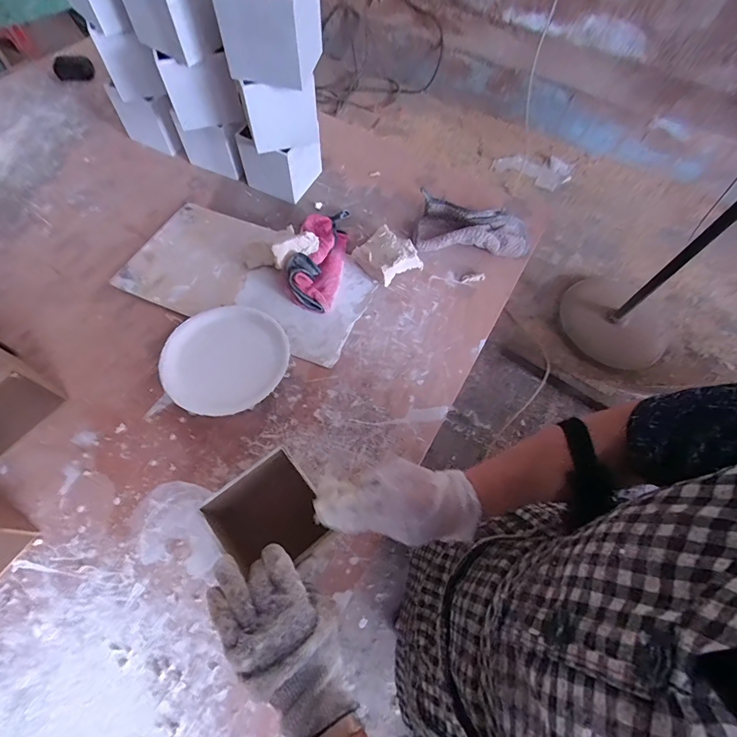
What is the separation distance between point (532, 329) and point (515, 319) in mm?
74

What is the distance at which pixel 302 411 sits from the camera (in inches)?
22.49

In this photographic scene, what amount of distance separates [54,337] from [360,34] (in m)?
2.539

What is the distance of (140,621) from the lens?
44.3cm

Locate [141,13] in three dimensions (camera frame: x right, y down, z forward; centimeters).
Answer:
(-33.3, -52.0, 56.6)

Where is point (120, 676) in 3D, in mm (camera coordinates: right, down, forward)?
(-270, 335, 419)

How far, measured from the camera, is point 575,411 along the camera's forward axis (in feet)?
4.577

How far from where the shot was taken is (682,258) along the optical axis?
3.771ft

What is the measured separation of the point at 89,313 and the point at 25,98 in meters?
0.669

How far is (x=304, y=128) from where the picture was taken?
0.662 m

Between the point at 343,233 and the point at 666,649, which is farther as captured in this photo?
the point at 343,233

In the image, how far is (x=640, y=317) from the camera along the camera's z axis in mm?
1460

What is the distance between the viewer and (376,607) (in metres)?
1.059

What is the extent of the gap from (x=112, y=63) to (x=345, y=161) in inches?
17.02

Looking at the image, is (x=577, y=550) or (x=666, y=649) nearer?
(x=666, y=649)

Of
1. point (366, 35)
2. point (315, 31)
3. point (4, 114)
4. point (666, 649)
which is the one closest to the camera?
point (666, 649)

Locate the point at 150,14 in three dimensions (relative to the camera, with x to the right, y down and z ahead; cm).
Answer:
(-31.6, -51.2, 55.8)

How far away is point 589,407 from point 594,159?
1.191 meters

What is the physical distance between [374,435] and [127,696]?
39.6cm

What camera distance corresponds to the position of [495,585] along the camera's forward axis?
35.5cm

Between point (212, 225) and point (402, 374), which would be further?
point (212, 225)

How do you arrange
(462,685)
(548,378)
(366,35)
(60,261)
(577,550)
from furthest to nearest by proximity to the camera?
(366,35), (548,378), (60,261), (462,685), (577,550)

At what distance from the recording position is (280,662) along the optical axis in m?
0.318
